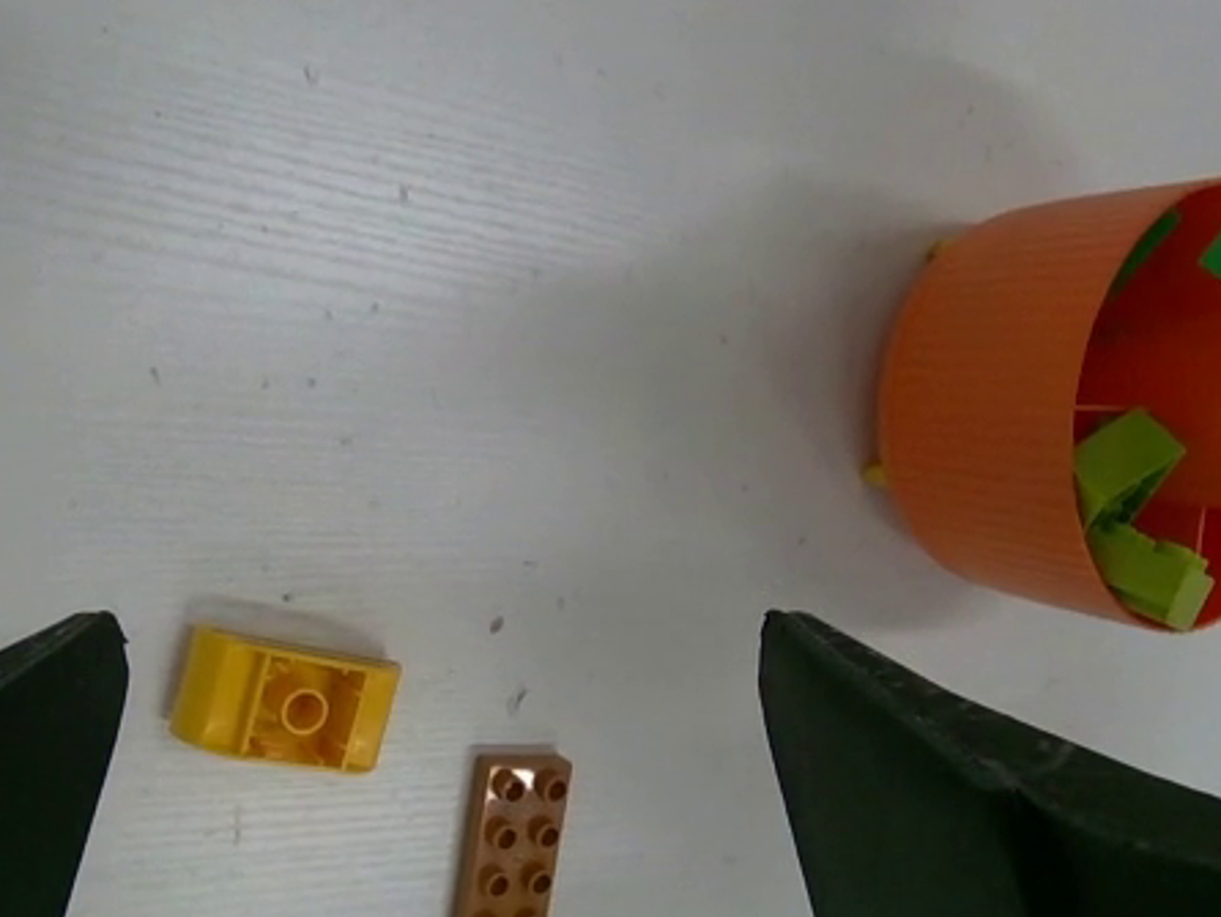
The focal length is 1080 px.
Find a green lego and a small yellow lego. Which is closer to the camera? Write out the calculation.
Green lego: at (1129, 455), depth ~ 32.1 cm
Small yellow lego: at (253, 702), depth ~ 29.1 cm
Comparison: 29.1 < 32.1
Closer to the camera: small yellow lego
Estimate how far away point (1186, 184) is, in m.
0.331
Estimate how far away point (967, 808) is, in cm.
8.6
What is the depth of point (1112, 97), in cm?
44.5
